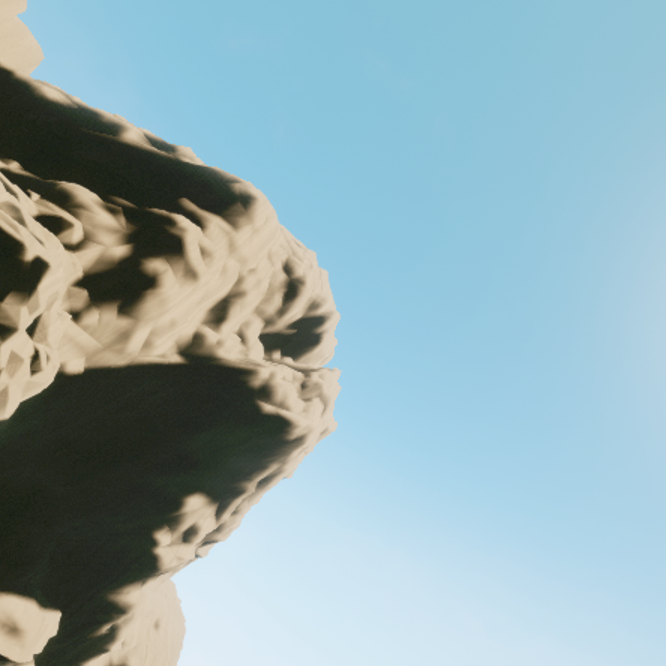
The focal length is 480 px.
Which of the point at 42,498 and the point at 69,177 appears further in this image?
the point at 42,498

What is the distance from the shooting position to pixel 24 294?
1701cm

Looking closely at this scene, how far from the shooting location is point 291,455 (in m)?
36.8

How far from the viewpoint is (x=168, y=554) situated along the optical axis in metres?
34.3

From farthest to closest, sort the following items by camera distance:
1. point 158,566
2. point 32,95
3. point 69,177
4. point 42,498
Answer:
point 158,566
point 42,498
point 32,95
point 69,177

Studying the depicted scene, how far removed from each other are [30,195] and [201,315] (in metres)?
11.3

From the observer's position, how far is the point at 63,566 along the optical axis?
31.3 metres

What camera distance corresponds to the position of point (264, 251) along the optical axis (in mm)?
31734

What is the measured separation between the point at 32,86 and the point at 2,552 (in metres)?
25.6

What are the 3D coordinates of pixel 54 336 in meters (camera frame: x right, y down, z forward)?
(-11.94, 0.08, 20.96)

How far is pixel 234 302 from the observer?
3070cm

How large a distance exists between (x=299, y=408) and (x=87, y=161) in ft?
64.9

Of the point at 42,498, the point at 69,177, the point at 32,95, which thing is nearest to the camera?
the point at 69,177

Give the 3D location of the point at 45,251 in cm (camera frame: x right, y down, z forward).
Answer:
(-966, -278, 1630)

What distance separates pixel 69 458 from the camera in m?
28.9

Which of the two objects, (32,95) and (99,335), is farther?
(32,95)

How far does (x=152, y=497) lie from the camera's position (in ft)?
105

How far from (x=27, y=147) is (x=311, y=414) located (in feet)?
75.3

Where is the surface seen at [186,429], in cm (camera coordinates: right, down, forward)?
(-940, 598, 3102)

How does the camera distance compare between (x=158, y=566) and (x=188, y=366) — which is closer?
(x=188, y=366)

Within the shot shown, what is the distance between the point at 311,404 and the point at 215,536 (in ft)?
44.9

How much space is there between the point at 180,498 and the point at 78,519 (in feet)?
19.6

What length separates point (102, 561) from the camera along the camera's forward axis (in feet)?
106
